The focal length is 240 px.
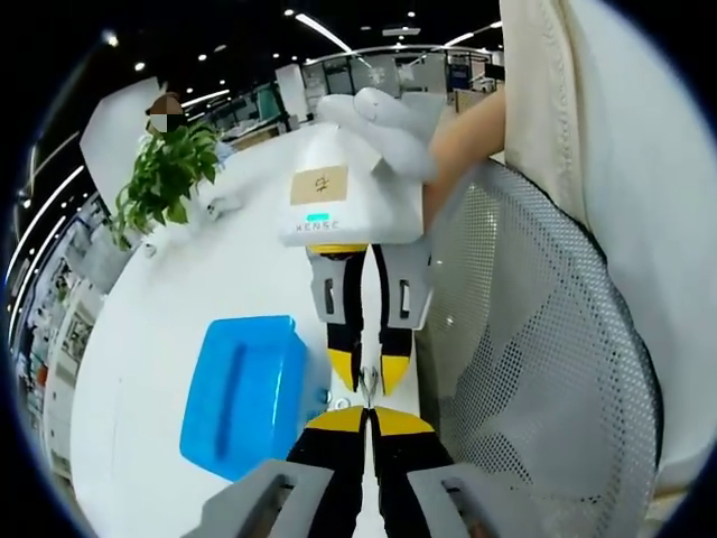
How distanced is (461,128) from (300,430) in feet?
1.05

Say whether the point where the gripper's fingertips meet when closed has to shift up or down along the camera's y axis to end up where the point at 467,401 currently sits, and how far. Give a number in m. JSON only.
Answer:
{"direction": "down", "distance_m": 0.054}

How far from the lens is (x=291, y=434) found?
185mm

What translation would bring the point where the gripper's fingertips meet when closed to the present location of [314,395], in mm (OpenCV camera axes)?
(-64, 50, 109)

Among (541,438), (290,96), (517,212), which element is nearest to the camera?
(541,438)

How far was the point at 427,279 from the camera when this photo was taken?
151mm

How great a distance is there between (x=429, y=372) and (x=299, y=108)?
574.5cm

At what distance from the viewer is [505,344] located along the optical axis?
7.39 inches

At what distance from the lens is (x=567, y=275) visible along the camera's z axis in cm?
12.1

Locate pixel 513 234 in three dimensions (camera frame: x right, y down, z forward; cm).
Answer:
(12.5, -4.9, 17.8)

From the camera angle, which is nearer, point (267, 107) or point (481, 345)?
point (481, 345)

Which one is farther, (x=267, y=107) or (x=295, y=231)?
(x=267, y=107)

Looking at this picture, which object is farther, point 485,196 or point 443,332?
point 443,332

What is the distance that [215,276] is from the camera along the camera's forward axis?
38.3cm

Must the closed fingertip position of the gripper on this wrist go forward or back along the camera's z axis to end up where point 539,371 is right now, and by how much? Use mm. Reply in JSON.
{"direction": "forward", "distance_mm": 28}

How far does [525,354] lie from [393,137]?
0.18 m

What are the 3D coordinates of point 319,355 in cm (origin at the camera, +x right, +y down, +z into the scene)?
(-5.9, 7.3, 25.3)

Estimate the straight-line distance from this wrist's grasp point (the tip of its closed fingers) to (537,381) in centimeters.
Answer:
13.0

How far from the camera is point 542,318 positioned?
148 millimetres

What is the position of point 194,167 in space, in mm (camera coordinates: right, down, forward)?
(-441, -305, 401)

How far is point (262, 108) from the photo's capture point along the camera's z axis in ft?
3.78

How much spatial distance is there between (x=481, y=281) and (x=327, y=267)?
6.25 inches

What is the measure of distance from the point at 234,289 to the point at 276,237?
13.1 centimetres

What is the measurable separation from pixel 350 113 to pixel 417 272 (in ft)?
0.34

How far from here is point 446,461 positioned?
58 millimetres

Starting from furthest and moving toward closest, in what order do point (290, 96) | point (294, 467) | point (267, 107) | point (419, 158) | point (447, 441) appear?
point (290, 96) → point (267, 107) → point (447, 441) → point (419, 158) → point (294, 467)

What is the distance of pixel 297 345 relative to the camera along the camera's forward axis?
0.23 m
